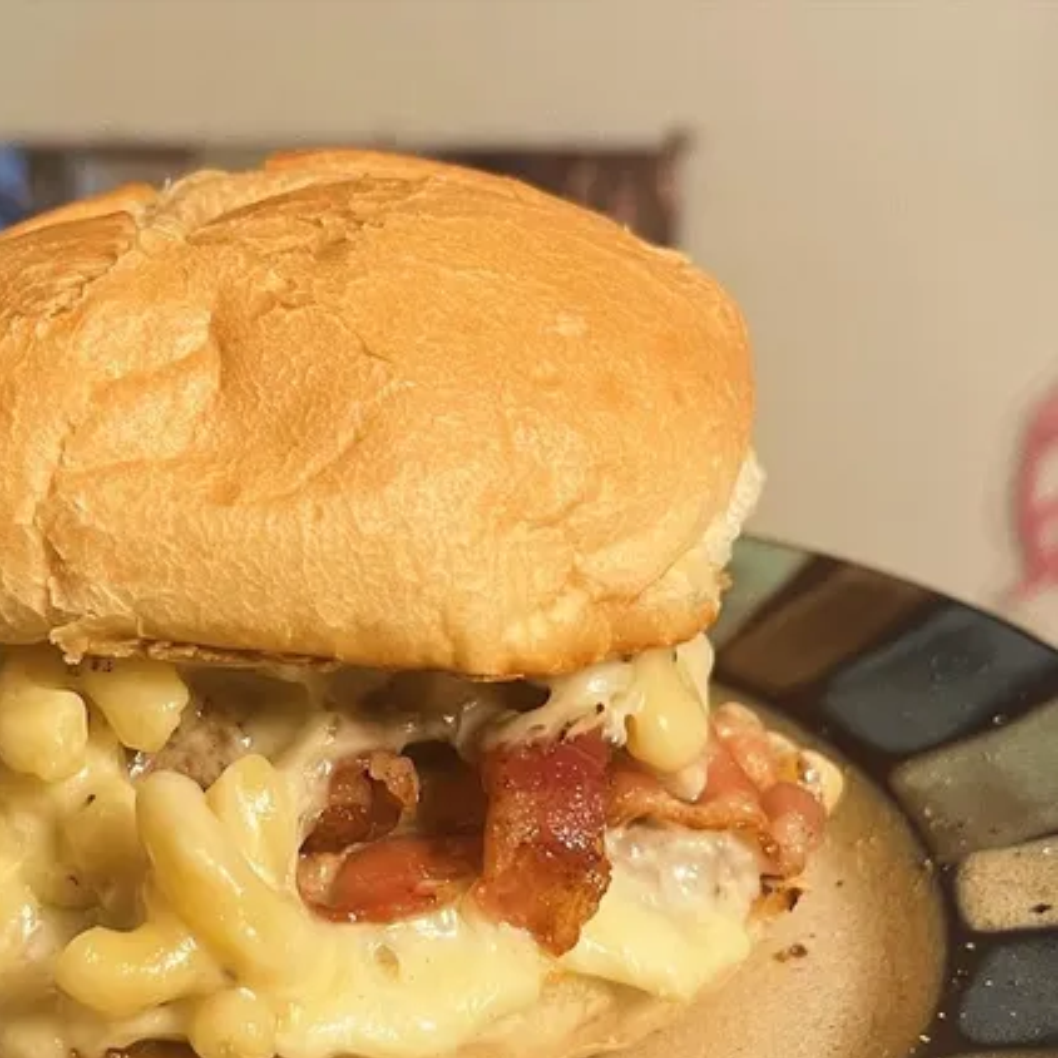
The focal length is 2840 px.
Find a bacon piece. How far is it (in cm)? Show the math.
Position in the image: (545, 836)
Endpoints: (542, 943), (550, 740)
Span in pixels = sqrt((550 - 542)^2 + (943 - 740)^2) = 203 px
Physical span ≈ 2.3 cm
Distance = focal length * physical span / span in pixels = 2840 * 2.3 / 203 = 32.2 cm
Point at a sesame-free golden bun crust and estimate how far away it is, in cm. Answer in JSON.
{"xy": [282, 429], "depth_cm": 30.0}
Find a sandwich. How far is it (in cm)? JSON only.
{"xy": [261, 663], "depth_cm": 30.3}
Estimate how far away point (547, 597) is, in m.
0.300
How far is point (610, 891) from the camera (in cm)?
32.6
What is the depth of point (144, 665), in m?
0.309
